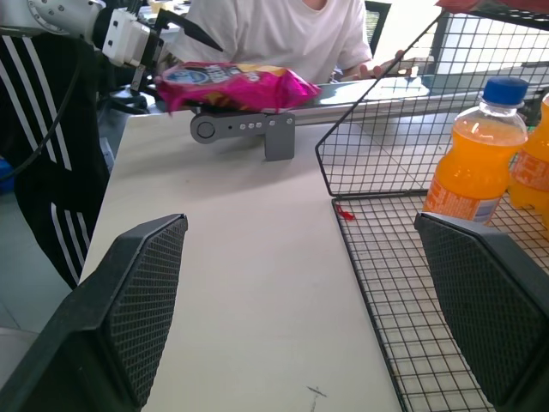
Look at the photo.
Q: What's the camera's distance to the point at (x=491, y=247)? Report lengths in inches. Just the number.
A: 2.8
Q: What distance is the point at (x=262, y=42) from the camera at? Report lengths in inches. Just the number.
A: 32.1
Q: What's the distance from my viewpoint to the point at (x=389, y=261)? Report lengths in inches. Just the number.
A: 12.8
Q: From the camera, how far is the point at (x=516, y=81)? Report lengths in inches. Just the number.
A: 10.2
